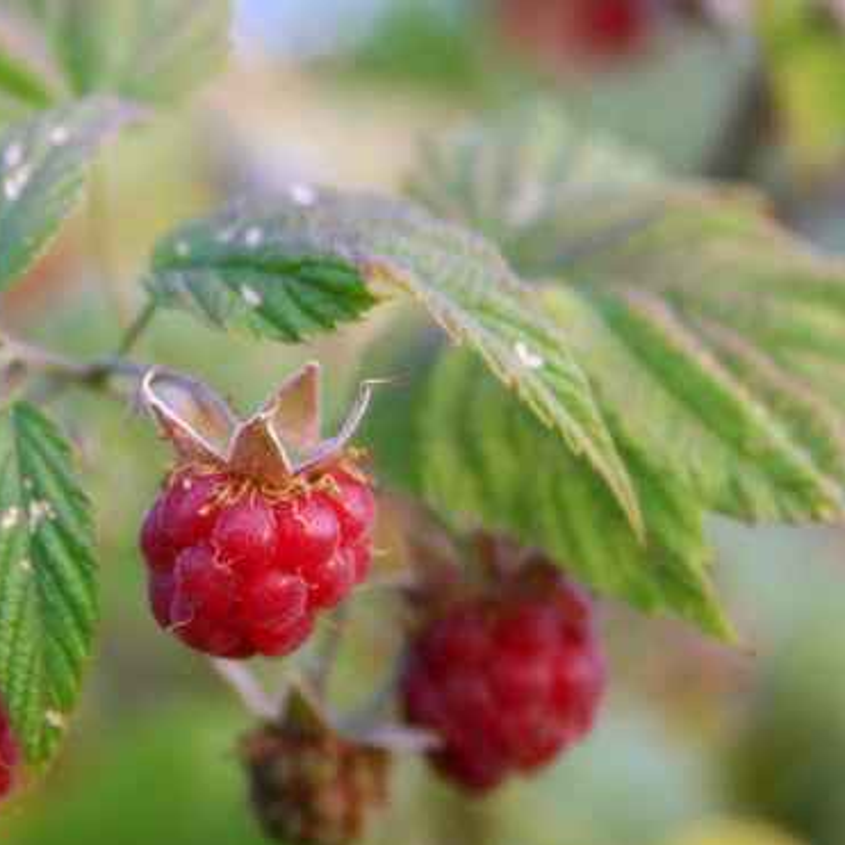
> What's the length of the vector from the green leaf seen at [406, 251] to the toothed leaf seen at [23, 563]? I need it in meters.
~0.035 m
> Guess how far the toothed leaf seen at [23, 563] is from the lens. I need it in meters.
~0.190 m
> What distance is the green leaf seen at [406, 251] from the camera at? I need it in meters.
~0.192 m
